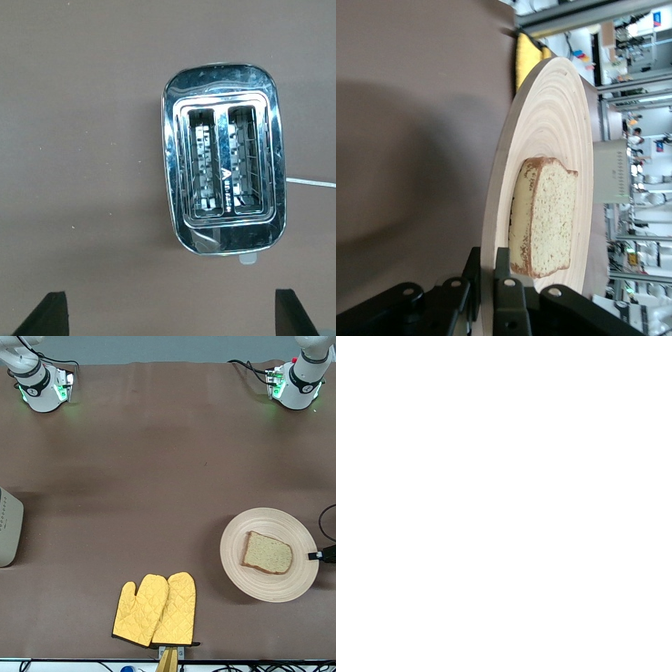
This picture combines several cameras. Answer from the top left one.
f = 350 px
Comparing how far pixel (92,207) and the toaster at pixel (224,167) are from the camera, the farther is pixel (92,207).
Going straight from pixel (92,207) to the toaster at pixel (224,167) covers 11.8 inches.
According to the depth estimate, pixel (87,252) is 26.0 inches from the camera.
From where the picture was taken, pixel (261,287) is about 25.1 inches away.
